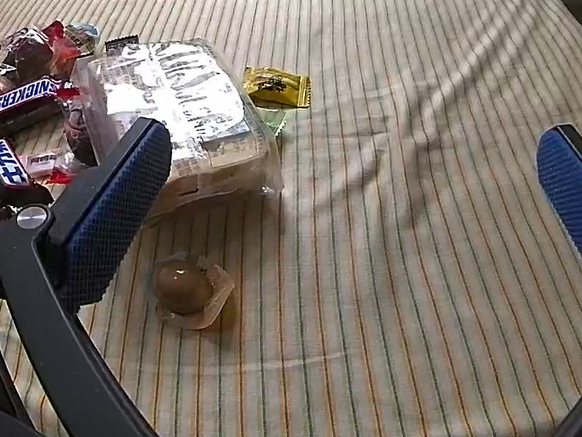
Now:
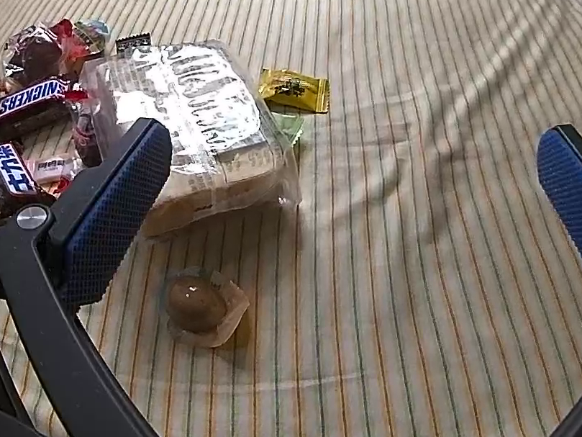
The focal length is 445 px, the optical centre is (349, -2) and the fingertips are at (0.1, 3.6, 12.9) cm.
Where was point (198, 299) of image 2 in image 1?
[185, 281]
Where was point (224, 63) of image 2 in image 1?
[209, 59]
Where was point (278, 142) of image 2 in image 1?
[261, 131]
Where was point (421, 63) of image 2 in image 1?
[398, 60]
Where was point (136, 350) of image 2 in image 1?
[125, 335]
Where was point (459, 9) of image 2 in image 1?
[436, 10]
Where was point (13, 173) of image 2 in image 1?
[7, 166]
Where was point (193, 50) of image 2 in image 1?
[179, 47]
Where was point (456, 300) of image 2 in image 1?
[436, 282]
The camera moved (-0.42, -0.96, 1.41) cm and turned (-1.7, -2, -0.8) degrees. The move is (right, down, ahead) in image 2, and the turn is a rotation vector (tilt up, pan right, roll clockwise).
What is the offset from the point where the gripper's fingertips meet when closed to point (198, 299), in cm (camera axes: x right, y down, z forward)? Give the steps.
Same point in image 1: (185, 281)
Lens distortion: too large to triangulate
Depth by eye ≈ 15.5 cm
Right of the camera ≈ -6.7 cm
Down from the camera ≈ 13.3 cm
From the fingertips = (right, down, depth) − fingertips = (-6.7, 13.3, 15.5) − (0.1, 3.6, 12.9) = (-6.8, 9.7, 2.6) cm
Would the fingertips close on that exact spot? no
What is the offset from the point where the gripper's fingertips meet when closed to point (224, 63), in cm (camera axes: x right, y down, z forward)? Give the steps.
Same point in image 1: (209, 59)
Lens distortion: small
Corrected for the turn = (209, 59) rotated by (1.7, 2, 0.8) degrees = (226, 43)
Parallax in y = 43 − 63 = -20 px
Pixels from centre = 43 − (-2) = 45 px
Depth = (focal length × move down − pixels from centre × move ahead) ÷ parallax = (445 × (-0.96) − 45 × 1.41) ÷ (-20) = (-427.2 − 63.45) ÷ (-20) = -490.65 ÷ (-20) = 24.5 cm
Right of the camera ≈ -7.2 cm
Down from the camera ≈ 3.7 cm
From the fingertips = (right, down, depth) − fingertips = (-7.2, 3.7, 24.5) − (0.1, 3.6, 12.9) = (-7.3, 0.1, 11.6) cm
Would the fingertips close on that exact spot? no
